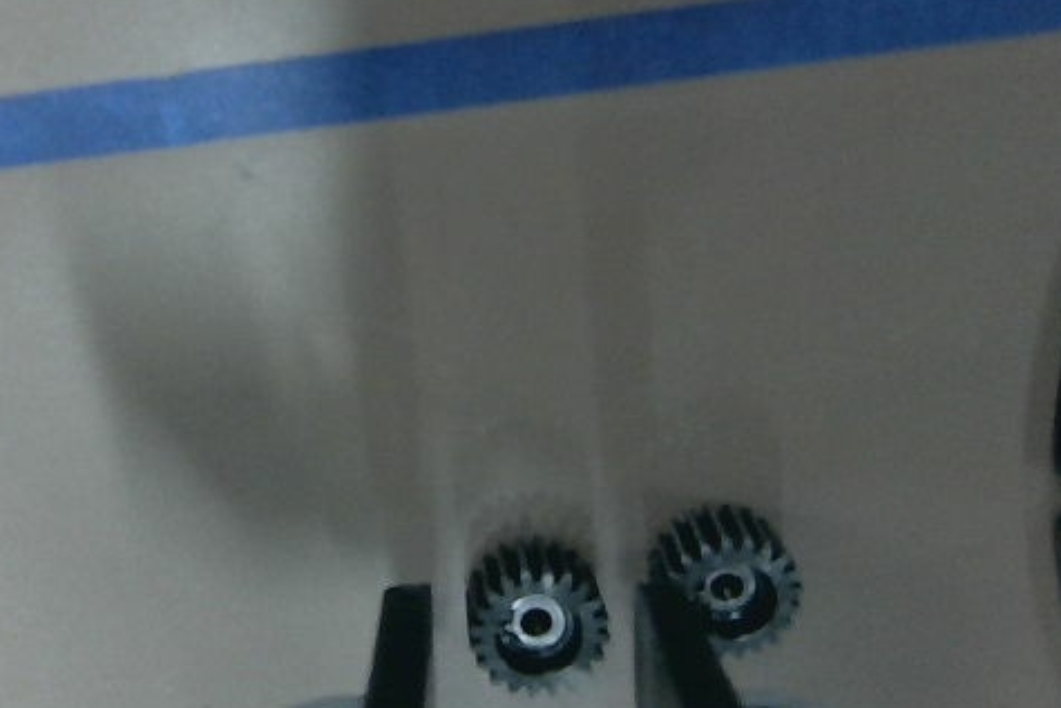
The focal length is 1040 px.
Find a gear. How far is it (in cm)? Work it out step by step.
Location: (539, 628)
Endpoints: (528, 538), (545, 689)
Span in the image = sqrt((545 - 528)^2 + (689 - 538)^2) = 152 px
True span ≈ 2.4 cm
Depth = focal length * true span / span in the image = 1040 * 2.4 / 152 = 16.4 cm
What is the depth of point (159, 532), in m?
0.16
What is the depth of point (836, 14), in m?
0.14
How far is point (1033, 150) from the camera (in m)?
0.15
